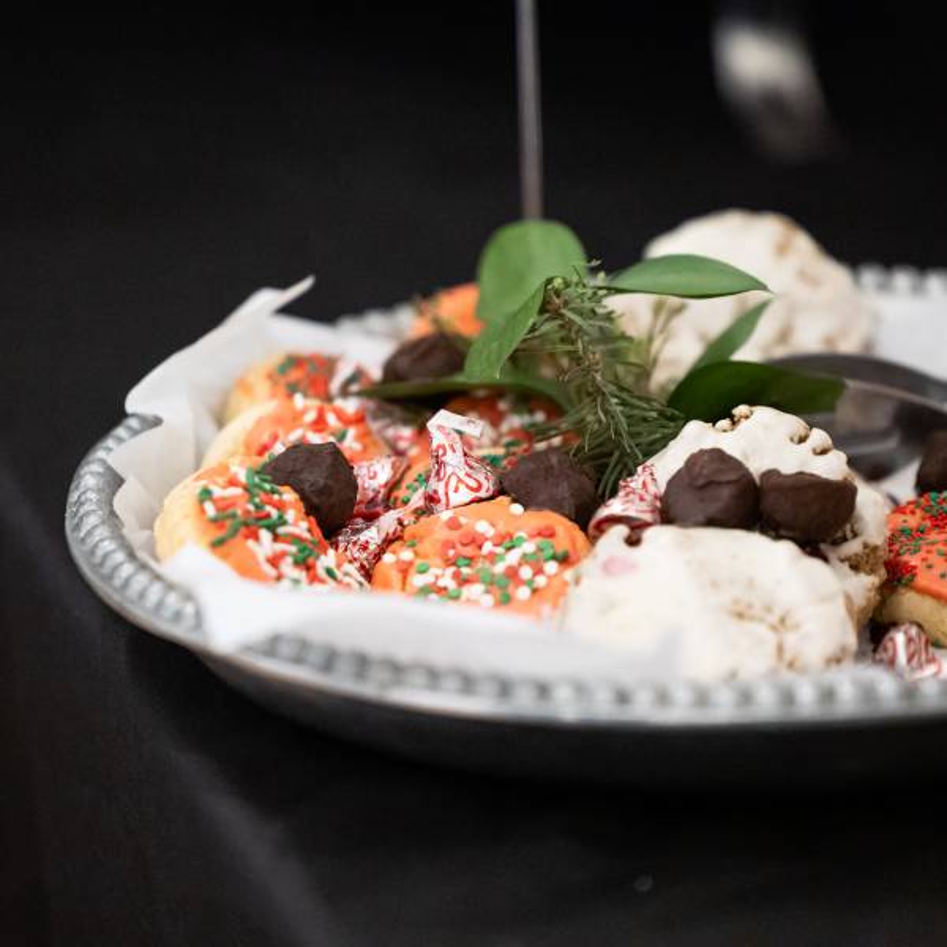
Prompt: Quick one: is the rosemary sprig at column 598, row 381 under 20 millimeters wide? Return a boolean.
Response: false

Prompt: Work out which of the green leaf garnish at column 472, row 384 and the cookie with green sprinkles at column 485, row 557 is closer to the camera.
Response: That's the cookie with green sprinkles.

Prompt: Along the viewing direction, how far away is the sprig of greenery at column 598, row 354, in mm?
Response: Close to 665 millimeters.

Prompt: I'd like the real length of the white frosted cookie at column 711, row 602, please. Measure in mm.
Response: Around 72 millimeters long.

